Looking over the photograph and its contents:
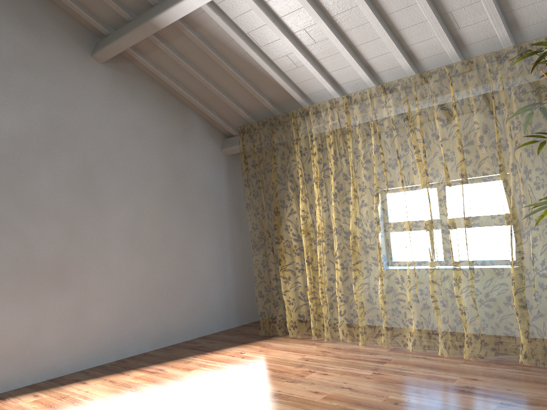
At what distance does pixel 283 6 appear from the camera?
4.20 m

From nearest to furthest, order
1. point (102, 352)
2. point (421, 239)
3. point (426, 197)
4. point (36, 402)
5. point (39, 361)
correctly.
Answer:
1. point (36, 402)
2. point (39, 361)
3. point (102, 352)
4. point (421, 239)
5. point (426, 197)

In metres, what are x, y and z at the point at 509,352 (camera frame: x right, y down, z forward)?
(5.09, 3.18, 10.19)

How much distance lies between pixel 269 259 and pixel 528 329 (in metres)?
8.03

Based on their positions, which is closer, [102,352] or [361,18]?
[361,18]

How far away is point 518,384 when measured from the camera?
3.35 meters

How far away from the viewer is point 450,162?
1192 cm

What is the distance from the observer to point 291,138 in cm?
1552

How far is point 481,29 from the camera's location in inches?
155

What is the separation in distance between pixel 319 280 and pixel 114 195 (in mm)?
16726

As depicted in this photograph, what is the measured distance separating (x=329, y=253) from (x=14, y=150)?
1136 centimetres

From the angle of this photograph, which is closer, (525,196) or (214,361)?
(214,361)

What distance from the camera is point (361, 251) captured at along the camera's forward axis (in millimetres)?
13763

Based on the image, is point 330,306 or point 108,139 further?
point 330,306

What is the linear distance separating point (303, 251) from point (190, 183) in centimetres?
997

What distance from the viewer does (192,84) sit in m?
5.60

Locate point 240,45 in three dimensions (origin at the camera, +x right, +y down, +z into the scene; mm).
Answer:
(-325, -1583, 4686)

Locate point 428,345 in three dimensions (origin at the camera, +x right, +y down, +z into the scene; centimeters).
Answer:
(383, 347, 1172)

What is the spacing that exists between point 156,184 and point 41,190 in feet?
4.35

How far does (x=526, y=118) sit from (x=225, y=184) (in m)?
4.38

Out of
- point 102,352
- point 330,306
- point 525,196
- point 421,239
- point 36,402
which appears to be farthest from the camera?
point 330,306

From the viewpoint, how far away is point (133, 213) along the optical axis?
529cm

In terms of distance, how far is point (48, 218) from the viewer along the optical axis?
458 centimetres
